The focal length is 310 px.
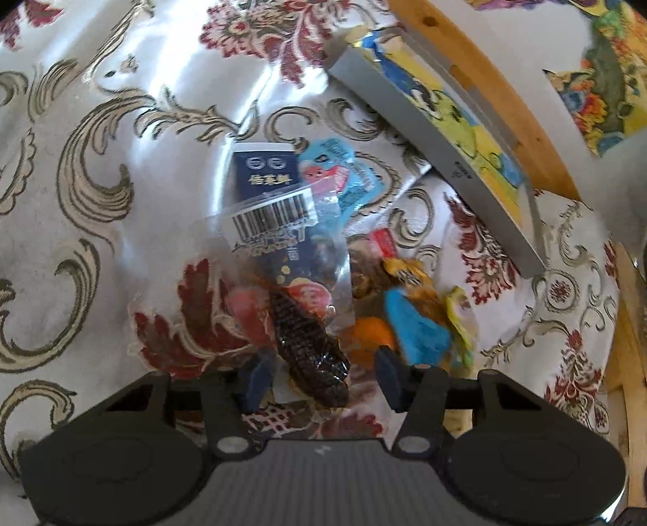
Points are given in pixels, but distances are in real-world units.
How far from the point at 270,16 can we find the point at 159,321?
269 millimetres

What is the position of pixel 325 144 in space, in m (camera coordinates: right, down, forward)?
(0.002, -0.097, 0.240)

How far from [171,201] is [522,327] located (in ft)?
1.28

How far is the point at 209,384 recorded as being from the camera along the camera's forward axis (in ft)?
0.28

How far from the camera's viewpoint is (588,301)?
32.6 cm

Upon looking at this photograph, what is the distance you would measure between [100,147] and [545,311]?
507mm

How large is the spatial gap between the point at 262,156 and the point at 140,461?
0.20 metres

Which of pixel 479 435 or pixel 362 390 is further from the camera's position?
pixel 362 390

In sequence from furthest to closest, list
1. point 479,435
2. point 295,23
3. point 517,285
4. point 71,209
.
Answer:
point 517,285 → point 295,23 → point 71,209 → point 479,435

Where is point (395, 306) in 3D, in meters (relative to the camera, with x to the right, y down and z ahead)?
(0.048, 0.029, 0.202)

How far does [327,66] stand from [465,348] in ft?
0.95

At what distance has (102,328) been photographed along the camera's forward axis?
0.11 metres

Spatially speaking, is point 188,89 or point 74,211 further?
point 188,89

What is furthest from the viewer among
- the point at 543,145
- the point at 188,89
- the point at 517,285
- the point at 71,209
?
the point at 543,145

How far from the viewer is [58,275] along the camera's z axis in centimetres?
10.1

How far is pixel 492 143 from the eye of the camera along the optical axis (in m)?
0.46

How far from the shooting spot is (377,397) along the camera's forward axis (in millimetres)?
191

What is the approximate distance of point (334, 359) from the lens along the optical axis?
137mm

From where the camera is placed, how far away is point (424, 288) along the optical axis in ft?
0.75

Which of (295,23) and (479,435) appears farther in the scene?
(295,23)

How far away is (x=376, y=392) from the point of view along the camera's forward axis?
193 mm

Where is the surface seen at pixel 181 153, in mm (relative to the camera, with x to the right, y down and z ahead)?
(-87, -68, 167)

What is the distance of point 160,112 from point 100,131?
0.05 meters
